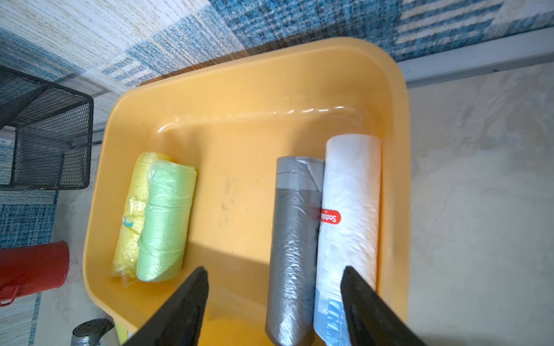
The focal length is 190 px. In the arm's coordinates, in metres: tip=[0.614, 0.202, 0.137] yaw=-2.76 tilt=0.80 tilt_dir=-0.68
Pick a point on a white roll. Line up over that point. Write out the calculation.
White roll: pixel (349, 228)
Where the gripper would land: (315, 256)
Gap right in the picture ≈ 0.028 m
Gap up in the picture ≈ 0.022 m
Picture right, in the arm's axes = (cos(yaw), sin(yaw)) = (cos(-2.76), sin(-2.76)) = (-0.928, -0.372)
Picture up, in the arm's axes = (-sin(yaw), cos(yaw)) = (0.372, -0.928)
Move = gap right · picture right + gap up · picture up = 0.028 · (-0.928, -0.372) + 0.022 · (0.372, -0.928) = (-0.018, -0.031) m
Target = tip + move = (0.614, 0.202) + (-0.018, -0.031) = (0.596, 0.171) m
Distance to move = √((-0.018)² + (-0.031)²) = 0.036 m
Already lined up (within 0.02 m)? 0.036 ≥ 0.02, so no
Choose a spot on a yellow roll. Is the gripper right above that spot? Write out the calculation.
Yellow roll: pixel (124, 268)
Where the gripper would land: (315, 256)
Gap right in the picture ≈ -0.247 m
Gap up in the picture ≈ -0.033 m
Picture right, in the arm's axes = (cos(yaw), sin(yaw)) = (cos(-2.76), sin(-2.76)) = (-0.928, -0.372)
Picture up, in the arm's axes = (-sin(yaw), cos(yaw)) = (0.372, -0.928)
Move = gap right · picture right + gap up · picture up = -0.247 · (-0.928, -0.372) + (-0.033) · (0.372, -0.928) = (0.217, 0.123) m
Target = tip + move = (0.614, 0.202) + (0.217, 0.123) = (0.831, 0.325) m
Distance to move = √(0.217² + 0.123²) = 0.249 m
Lined up (within 0.02 m)? 0.249 ≥ 0.02, so no
